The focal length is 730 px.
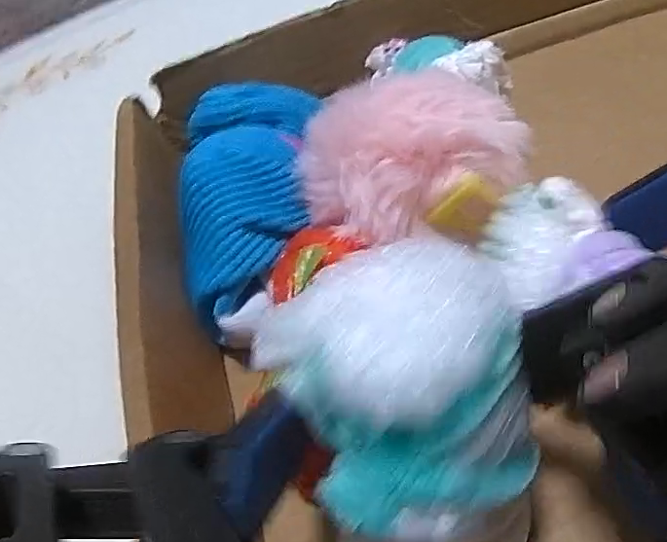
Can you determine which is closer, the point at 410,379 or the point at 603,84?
the point at 410,379

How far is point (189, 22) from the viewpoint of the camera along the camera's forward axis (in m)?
0.39

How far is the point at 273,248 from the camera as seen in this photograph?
0.21 meters

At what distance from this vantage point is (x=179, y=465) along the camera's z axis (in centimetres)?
10.1

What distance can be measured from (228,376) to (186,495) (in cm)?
12.7

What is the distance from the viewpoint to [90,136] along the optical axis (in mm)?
346

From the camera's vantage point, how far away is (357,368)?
12.9 centimetres

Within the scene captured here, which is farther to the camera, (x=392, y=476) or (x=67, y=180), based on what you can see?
(x=67, y=180)

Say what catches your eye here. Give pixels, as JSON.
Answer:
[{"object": "teal band", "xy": [408, 386]}]

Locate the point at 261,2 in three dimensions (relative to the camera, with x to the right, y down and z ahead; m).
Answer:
(-0.043, -0.147, 0.383)

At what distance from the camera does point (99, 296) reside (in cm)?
27.0

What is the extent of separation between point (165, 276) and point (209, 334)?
23mm

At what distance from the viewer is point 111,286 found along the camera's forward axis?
0.27m

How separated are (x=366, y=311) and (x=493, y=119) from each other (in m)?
0.09

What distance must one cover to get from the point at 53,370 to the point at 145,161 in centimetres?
8.5

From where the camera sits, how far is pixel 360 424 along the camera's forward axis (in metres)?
0.13

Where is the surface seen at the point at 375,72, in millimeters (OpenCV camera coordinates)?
(15, -74, 267)

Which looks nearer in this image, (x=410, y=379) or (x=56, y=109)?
(x=410, y=379)
